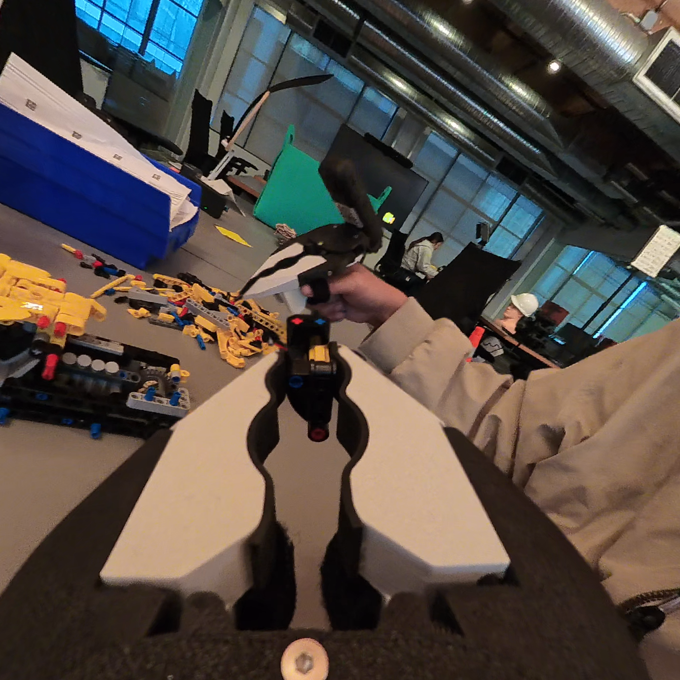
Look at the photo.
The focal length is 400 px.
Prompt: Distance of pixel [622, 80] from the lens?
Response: 342 centimeters

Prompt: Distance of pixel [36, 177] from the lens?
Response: 45 centimeters

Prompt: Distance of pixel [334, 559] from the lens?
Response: 25 centimeters

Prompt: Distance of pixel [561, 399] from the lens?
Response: 43 centimeters

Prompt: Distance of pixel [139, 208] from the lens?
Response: 48 centimeters

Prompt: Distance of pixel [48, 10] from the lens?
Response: 123 centimeters

